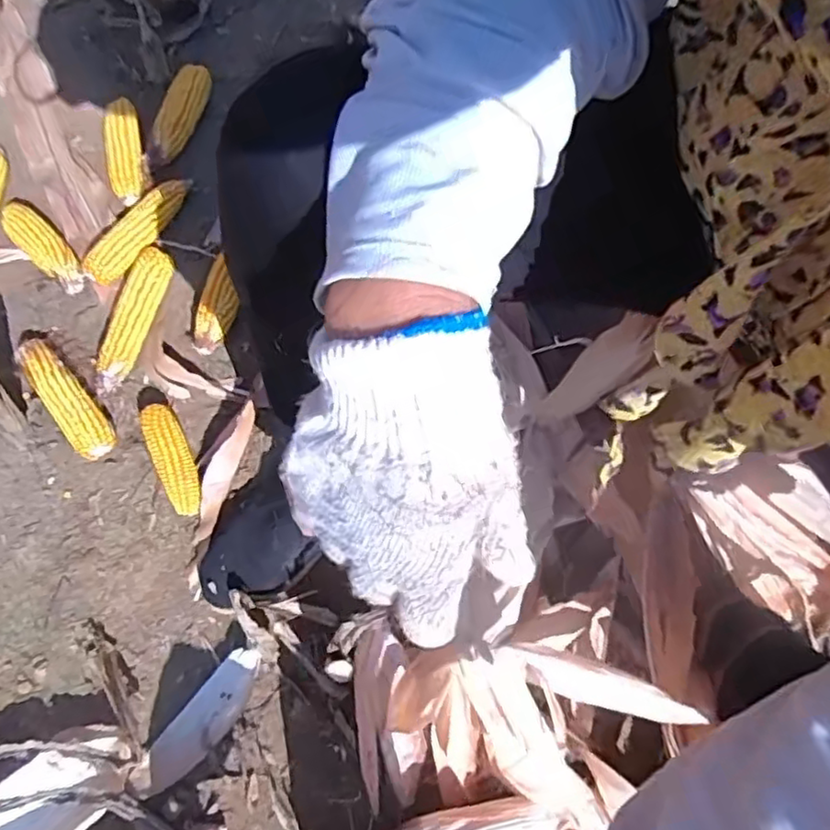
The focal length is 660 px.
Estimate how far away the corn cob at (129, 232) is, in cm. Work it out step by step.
Edge pixels: (182, 179), (91, 279)
Actual size: about 17.0 cm
Size in the image = sqrt((182 - 91)^2 + (279 - 179)^2) = 135 px
Depth = focal length * actual size / size in the image = 660 * 17.0 / 135 = 83.1 cm
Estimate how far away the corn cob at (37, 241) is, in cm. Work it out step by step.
Edge pixels: (4, 205), (83, 288)
Actual size: about 14.2 cm
Size in the image = sqrt((83 - 4)^2 + (288 - 205)^2) = 115 px
Depth = focal length * actual size / size in the image = 660 * 14.2 / 115 = 81.5 cm
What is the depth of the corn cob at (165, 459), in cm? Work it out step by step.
Edge pixels: (150, 403), (195, 517)
Actual size: about 13.6 cm
Size in the image = sqrt((195 - 150)^2 + (517 - 403)^2) = 123 px
Depth = focal length * actual size / size in the image = 660 * 13.6 / 123 = 73.0 cm
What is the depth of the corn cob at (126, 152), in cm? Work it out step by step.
Edge pixels: (114, 100), (133, 204)
Actual size: about 13.9 cm
Size in the image = sqrt((133 - 114)^2 + (204 - 100)^2) = 106 px
Depth = focal length * actual size / size in the image = 660 * 13.9 / 106 = 86.5 cm
